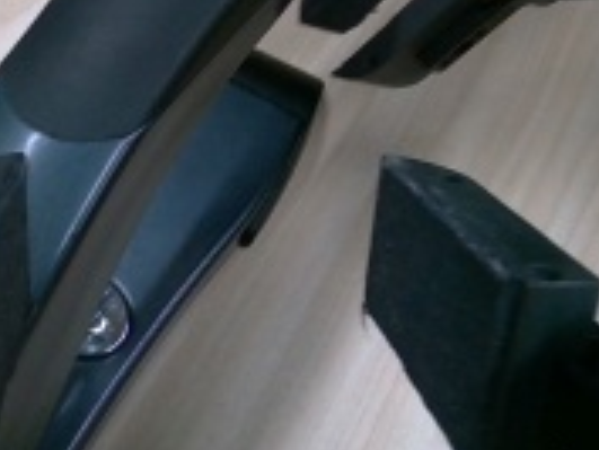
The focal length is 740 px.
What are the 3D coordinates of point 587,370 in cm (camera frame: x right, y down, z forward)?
(2.9, 1.5, 8.2)

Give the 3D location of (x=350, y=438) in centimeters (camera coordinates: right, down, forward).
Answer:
(1.2, 5.4, 19.1)

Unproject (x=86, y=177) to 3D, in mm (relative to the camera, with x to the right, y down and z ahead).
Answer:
(-34, -8, 114)

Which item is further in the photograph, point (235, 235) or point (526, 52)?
point (526, 52)

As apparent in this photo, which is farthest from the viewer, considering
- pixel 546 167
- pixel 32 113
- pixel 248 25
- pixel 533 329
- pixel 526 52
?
pixel 526 52

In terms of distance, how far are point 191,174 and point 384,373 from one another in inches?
2.89

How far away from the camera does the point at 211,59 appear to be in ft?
0.415

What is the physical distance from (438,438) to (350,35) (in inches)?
5.20

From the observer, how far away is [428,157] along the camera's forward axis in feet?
0.770

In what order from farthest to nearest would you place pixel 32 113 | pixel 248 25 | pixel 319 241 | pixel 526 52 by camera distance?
pixel 526 52 → pixel 319 241 → pixel 248 25 → pixel 32 113

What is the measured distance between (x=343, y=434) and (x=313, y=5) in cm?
11.4

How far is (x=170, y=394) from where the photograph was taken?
0.188 meters

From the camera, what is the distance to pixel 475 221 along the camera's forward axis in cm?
9.1

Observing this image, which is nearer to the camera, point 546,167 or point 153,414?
point 153,414

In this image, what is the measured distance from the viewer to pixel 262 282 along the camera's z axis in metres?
0.206

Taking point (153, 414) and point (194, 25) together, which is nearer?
point (194, 25)

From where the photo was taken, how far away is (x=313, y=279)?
0.687 ft

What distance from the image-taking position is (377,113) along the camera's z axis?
0.787ft

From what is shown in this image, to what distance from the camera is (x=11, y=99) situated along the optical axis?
0.107 m

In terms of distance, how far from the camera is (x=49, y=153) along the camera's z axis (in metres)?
0.113

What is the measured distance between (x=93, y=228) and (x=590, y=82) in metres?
0.200

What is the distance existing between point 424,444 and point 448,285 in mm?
114

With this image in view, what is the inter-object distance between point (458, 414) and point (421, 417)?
0.367ft
